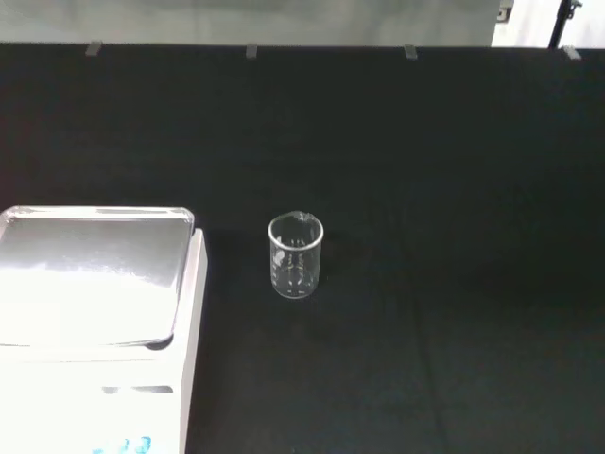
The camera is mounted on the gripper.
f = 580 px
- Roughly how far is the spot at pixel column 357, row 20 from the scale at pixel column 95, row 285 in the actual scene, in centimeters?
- approximately 73.9 cm
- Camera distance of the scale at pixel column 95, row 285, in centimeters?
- approximately 50.7 cm
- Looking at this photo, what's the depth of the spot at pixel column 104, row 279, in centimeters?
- approximately 51.2 cm
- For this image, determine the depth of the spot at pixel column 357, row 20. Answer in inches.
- approximately 41.1 in
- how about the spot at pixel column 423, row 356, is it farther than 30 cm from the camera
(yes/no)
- yes
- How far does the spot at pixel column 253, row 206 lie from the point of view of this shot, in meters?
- approximately 0.692 m
